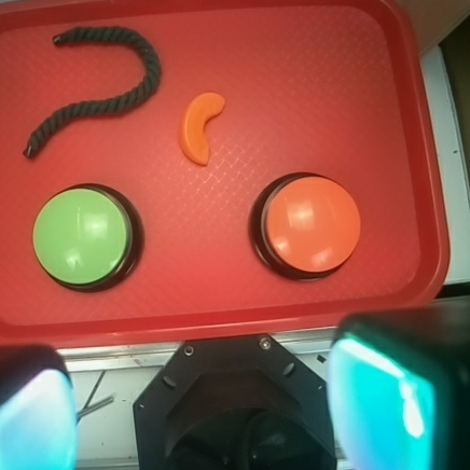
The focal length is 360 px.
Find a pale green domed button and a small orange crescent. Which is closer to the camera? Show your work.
Pale green domed button: pixel (83, 236), depth ≈ 24.6 cm
Small orange crescent: pixel (198, 127), depth ≈ 28.0 cm
Comparison: 24.6 < 28.0
Closer: pale green domed button
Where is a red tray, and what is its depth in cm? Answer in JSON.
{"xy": [308, 64], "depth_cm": 30.0}
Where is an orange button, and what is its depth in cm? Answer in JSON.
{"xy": [310, 222], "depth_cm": 25.3}
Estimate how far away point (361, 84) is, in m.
0.300
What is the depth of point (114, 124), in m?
0.291
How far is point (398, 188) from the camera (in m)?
0.293
